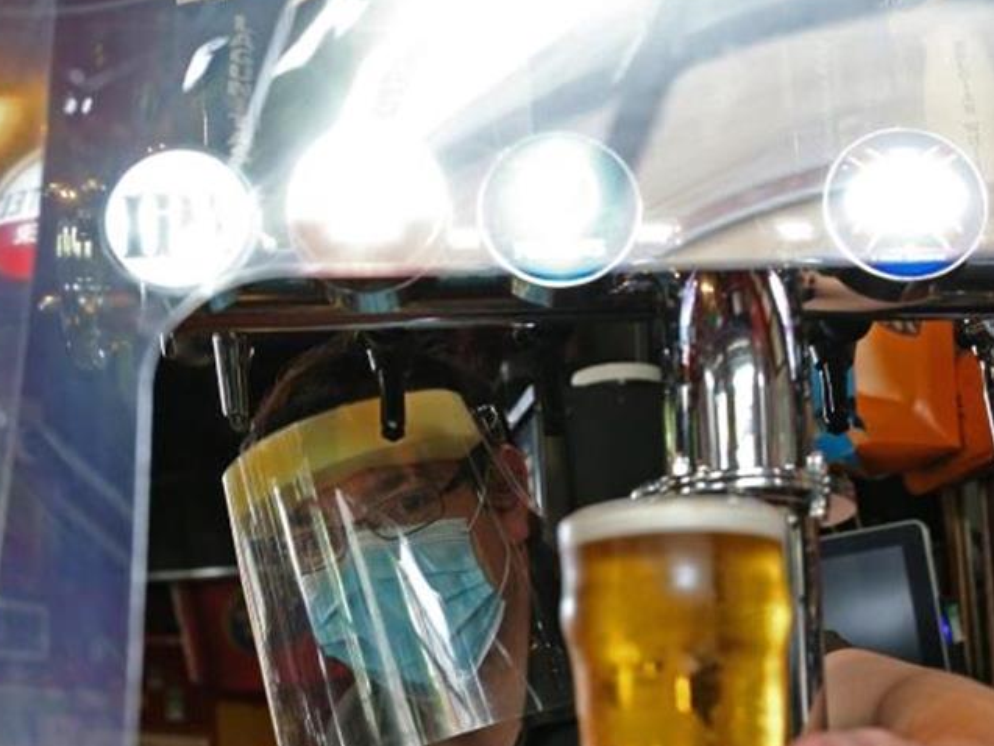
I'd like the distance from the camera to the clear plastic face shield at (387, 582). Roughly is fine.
70in
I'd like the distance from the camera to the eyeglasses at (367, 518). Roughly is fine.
70in
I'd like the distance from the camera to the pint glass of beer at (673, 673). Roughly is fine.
47in
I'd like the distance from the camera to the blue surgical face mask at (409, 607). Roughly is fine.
71in
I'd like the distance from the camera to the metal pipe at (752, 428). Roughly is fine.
52in
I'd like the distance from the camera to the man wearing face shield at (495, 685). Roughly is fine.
73in
